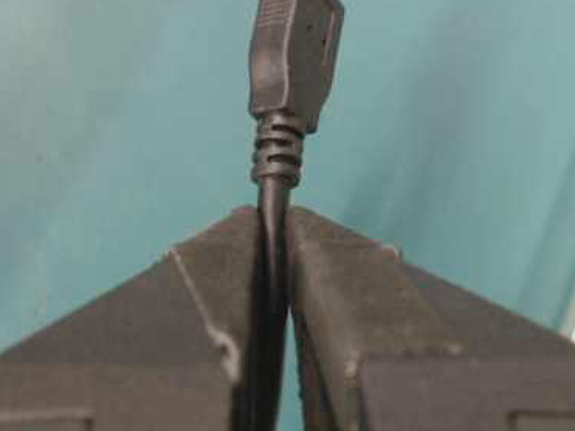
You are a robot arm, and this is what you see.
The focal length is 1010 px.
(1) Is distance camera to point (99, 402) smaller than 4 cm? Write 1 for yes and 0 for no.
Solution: 0
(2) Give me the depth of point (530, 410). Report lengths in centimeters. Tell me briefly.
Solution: Along the camera's viewing axis, point (530, 410) is 8 cm out.
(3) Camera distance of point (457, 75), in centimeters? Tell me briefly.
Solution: The camera is separated from point (457, 75) by 24 cm.
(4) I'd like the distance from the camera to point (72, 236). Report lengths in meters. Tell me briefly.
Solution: The estimated depth of point (72, 236) from the camera is 0.21 m.
